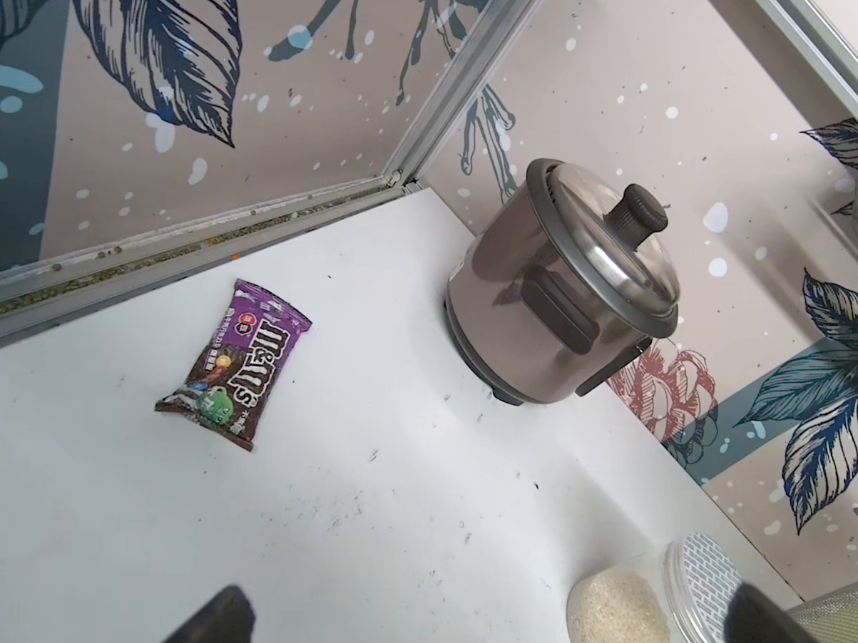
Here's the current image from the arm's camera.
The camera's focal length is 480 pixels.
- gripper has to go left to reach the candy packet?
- yes
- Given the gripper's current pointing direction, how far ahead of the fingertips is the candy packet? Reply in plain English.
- Close to 0.219 m.
